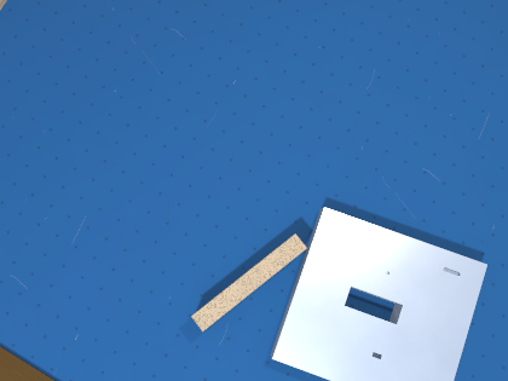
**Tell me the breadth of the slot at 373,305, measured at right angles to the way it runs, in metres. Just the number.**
0.025

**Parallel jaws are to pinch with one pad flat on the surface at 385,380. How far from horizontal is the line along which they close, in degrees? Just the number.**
90

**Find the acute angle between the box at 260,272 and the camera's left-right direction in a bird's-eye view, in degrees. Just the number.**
38

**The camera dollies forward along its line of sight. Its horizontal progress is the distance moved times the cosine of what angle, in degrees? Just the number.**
78

